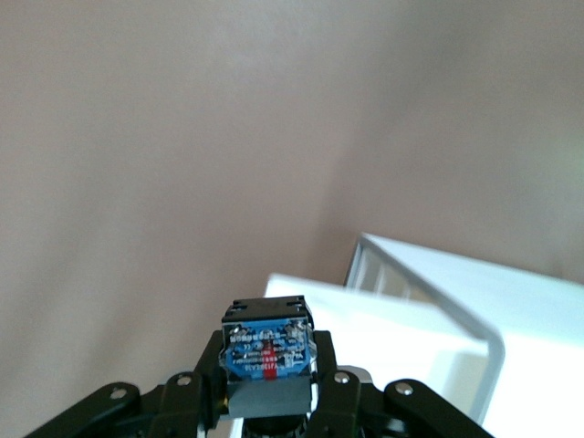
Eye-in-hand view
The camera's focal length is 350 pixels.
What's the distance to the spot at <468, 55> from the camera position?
0.449 meters.
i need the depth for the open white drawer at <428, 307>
0.265 meters.
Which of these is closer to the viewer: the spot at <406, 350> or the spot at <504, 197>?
The spot at <406, 350>.
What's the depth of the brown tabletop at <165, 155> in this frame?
0.428 meters.
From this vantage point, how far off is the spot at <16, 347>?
0.450 meters.
